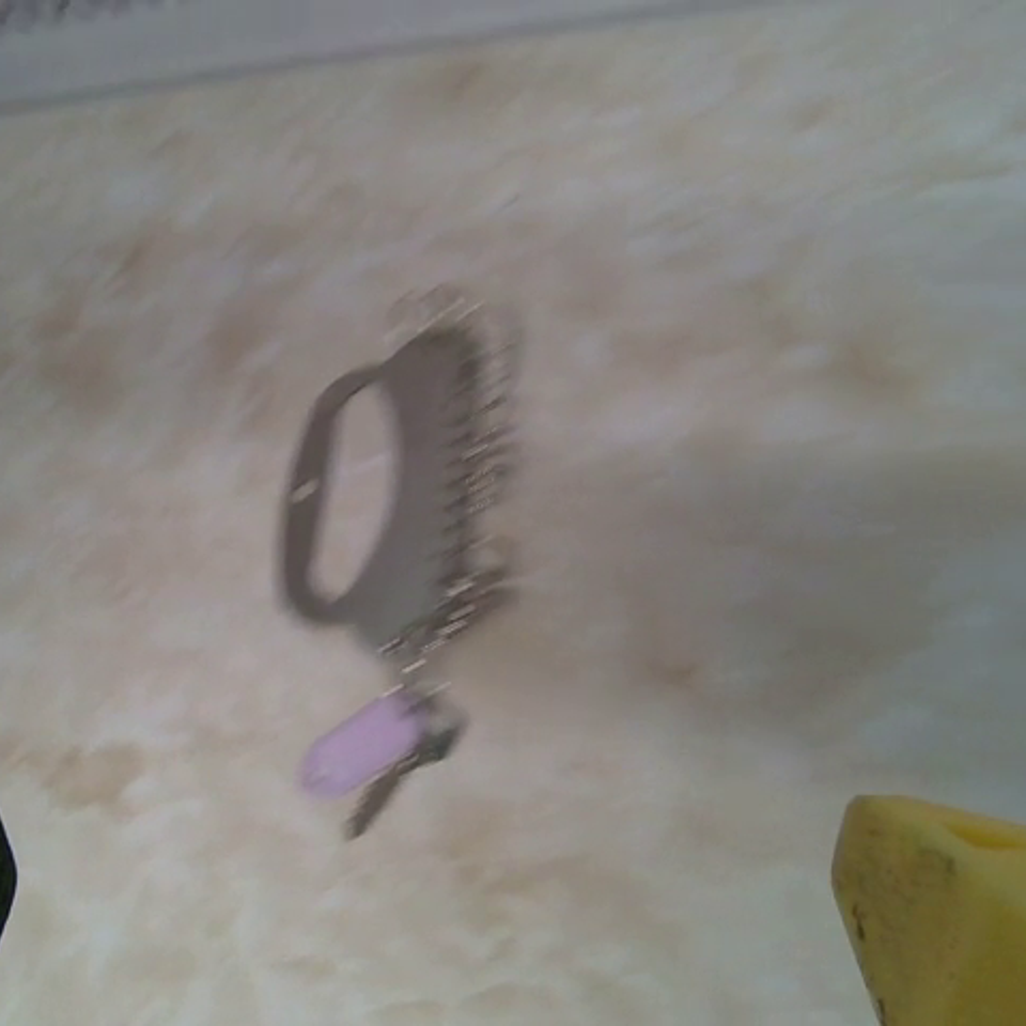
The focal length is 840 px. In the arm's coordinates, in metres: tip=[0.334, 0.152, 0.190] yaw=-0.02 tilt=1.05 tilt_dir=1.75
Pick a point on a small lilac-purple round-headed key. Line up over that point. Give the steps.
Small lilac-purple round-headed key: pixel (353, 753)
Going straight down, the gripper lands at: (627, 966)
Error right in the image ≈ -0.085 m
Error up in the image ≈ 0.069 m
Image right, in the arm's axes = (cos(yaw), sin(yaw)) = (cos(-0.02), sin(-0.02)) = (1.000, -0.020)
Image up, in the arm's axes = (-sin(yaw), cos(yaw)) = (0.020, 1.000)
Move = error right * image right + error up * image up = -0.085 * (1.000, -0.020) + 0.069 * (0.020, 1.000) = (-0.084, 0.071) m
Target = tip + move = (0.334, 0.152) + (-0.084, 0.071) = (0.250, 0.223) m
Distance to move = sqrt((-0.084)^2 + 0.071^2) = 0.110 m
Lined up to begin with (within 0.02 m)? 0.110 >= 0.02, so no
